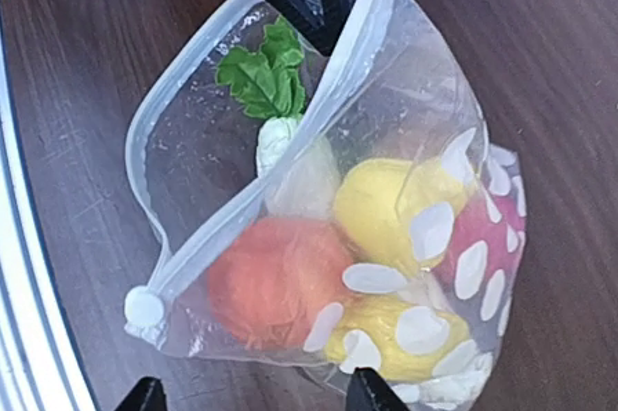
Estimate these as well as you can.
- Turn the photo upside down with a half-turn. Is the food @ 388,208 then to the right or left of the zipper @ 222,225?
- left
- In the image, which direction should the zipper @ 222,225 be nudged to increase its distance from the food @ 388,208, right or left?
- left
